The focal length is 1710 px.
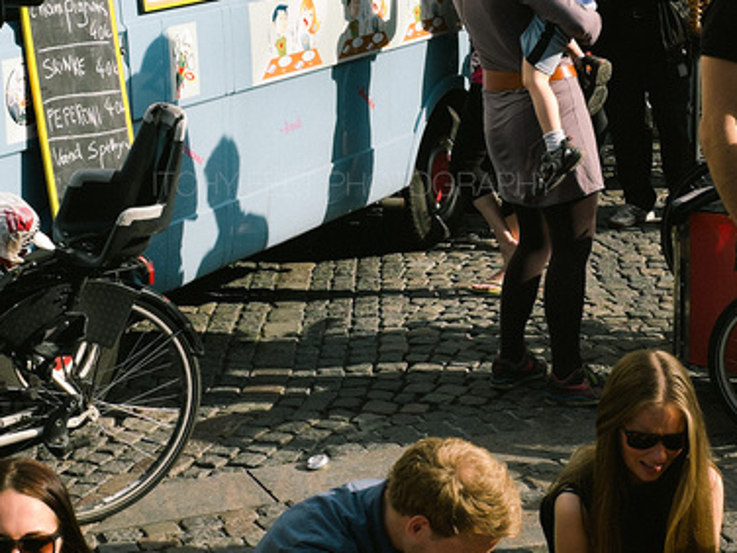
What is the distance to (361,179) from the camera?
8167mm

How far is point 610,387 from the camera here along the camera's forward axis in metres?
3.90

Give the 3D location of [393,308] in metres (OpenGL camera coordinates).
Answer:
(0.11, -0.15, -7.88)

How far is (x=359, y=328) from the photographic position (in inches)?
298

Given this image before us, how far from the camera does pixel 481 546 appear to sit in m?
3.50

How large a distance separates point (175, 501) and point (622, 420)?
220 centimetres

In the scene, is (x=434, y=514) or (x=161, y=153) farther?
(x=161, y=153)

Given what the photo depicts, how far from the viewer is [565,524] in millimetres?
3879

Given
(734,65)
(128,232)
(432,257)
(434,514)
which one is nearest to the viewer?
(434,514)

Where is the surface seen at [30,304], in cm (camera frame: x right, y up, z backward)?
(-104, -9, -526)

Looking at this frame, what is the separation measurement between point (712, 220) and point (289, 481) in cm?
170

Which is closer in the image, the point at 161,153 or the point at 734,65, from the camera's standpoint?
the point at 734,65

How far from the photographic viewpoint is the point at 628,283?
802 centimetres

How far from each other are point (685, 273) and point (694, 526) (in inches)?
90.1

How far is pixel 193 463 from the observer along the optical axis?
5976 mm

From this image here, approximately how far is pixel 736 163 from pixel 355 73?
399cm

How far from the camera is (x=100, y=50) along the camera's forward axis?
6.34m

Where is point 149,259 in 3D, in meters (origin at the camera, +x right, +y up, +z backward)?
(-0.85, 0.07, -6.65)

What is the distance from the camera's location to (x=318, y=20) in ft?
25.4

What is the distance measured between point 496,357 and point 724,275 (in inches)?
43.8

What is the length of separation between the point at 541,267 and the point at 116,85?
5.73ft

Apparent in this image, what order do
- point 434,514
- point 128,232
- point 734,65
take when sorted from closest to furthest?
point 434,514
point 734,65
point 128,232

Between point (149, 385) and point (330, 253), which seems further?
point (330, 253)
